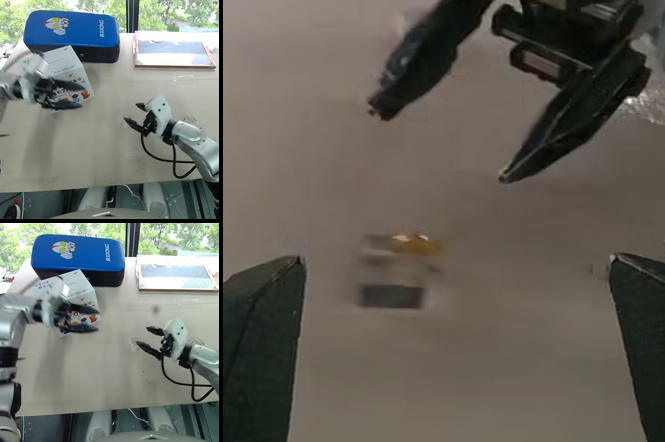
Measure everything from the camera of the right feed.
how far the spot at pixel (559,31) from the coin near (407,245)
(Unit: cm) The distance is about 12 centimetres.
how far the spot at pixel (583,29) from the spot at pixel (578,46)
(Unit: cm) The distance is about 1 centimetre.
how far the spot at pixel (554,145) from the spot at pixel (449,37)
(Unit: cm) The distance is about 8 centimetres.
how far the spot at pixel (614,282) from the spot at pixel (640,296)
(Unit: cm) The distance is about 1 centimetre.
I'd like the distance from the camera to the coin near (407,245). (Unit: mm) The depth is 251 millimetres.
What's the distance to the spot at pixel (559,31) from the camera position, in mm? It's about 260 millimetres away.
